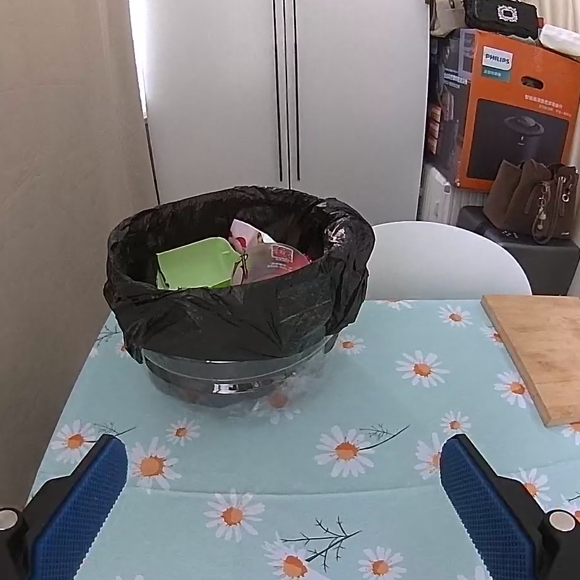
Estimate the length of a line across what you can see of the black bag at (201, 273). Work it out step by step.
Physical span: about 23.6 cm
Endpoints: (107, 274), (366, 273)
Span in the image = sqrt((366 - 107)^2 + (274 - 273)^2) = 259 px
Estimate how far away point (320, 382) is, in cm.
45.9
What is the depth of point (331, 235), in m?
0.344
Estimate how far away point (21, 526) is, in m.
0.062
